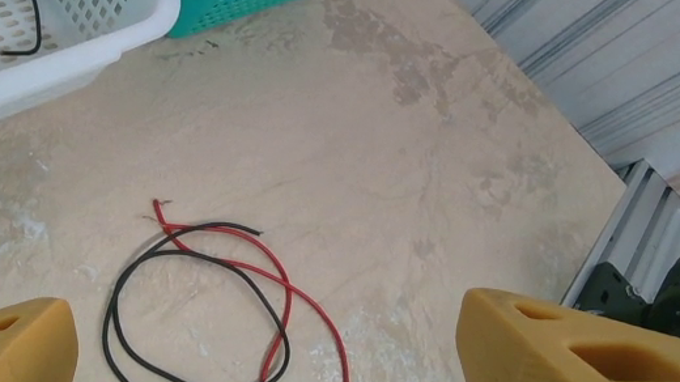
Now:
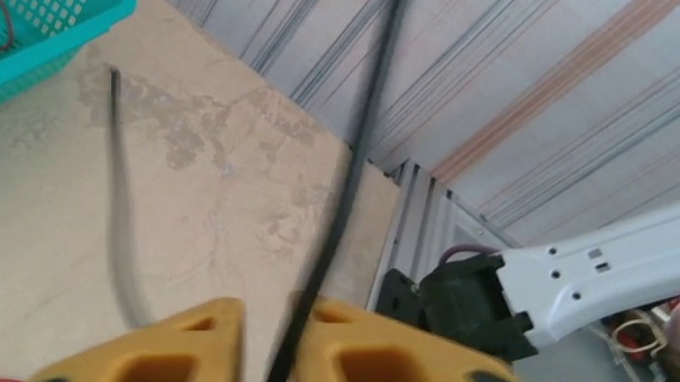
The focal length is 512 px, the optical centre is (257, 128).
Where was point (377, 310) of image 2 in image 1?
[581, 296]
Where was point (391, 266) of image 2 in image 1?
[604, 259]
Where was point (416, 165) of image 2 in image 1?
[650, 168]
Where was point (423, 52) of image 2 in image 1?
out of view
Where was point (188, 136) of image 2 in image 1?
[416, 77]
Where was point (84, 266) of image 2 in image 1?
[313, 164]
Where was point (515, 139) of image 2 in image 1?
out of view
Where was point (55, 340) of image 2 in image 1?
[283, 217]
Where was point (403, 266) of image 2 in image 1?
[618, 263]
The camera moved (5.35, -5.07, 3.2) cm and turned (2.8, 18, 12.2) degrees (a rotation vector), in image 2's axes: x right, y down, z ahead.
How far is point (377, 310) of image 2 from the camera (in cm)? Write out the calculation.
Match in image 1: (581, 296)
Lens distortion: small
Corrected for the turn = (581, 296) rotated by (-2.8, -18, -12.2) degrees = (417, 251)
Disparity in y = 251 − 310 = -59 px
Pixels from centre = 251 − 128 = 123 px
Depth = (focal length × move down − pixels from centre × move ahead) / disparity = (512 × (-5.07) − 123 × 3.2) / (-59) = (-2595.84 − 393.6) / (-59) = -2989.44 / (-59) = 50.7 cm
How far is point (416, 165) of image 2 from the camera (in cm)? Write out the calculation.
Match in image 1: (650, 168)
Lens distortion: small
Corrected for the turn = (650, 168) rotated by (-2.8, -18, -12.2) degrees = (442, 129)
Disparity in y = 129 − 165 = -36 px
Pixels from centre = 129 − 128 = 1 px
Depth = (focal length × move down − pixels from centre × move ahead) / disparity = (512 × (-5.07) − 1 × 3.2) / (-36) = (-2595.84 − 3.2) / (-36) = -2599.04 / (-36) = 72.2 cm
